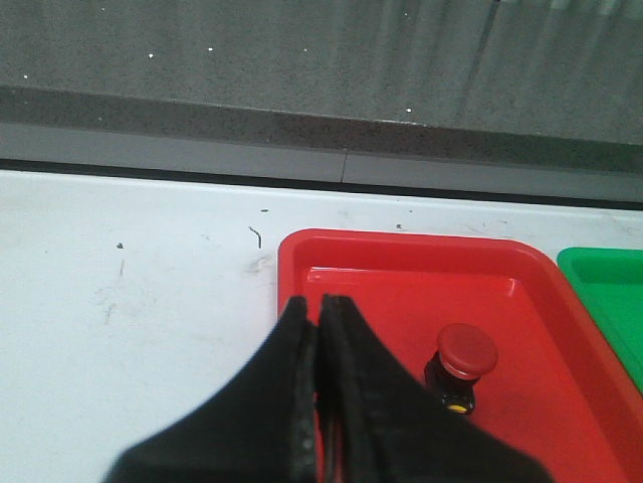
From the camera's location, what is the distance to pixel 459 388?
1.048 feet

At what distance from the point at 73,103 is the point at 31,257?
159 mm

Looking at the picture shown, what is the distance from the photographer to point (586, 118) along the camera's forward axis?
1.969ft

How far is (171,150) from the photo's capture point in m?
0.538

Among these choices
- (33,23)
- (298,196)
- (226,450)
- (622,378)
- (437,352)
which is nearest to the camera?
(226,450)

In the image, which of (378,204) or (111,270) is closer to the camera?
(111,270)

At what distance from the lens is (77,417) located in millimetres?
325

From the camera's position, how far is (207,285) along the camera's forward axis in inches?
17.10

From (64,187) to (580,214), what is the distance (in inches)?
23.29

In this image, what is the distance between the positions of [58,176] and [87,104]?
0.093 m

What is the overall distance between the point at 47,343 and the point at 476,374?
0.996 ft

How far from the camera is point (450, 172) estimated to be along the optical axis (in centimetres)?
58.4

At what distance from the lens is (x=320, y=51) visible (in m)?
0.671

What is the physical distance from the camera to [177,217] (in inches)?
19.86

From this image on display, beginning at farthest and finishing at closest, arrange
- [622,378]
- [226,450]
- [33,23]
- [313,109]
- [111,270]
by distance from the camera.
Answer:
[33,23]
[313,109]
[111,270]
[622,378]
[226,450]

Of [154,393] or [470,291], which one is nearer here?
[154,393]

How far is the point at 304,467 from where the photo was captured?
0.203 ft

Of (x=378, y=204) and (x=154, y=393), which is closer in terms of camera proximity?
(x=154, y=393)

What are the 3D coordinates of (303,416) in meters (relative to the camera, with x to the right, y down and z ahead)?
(-0.003, 0.029, 0.074)

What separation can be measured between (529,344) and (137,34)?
1.881ft

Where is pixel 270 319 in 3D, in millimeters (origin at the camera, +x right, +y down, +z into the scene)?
(-43, 84, 412)

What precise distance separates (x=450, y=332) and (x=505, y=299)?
173 millimetres

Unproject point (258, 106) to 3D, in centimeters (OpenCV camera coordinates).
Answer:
(-6.6, -11.7, 51.2)
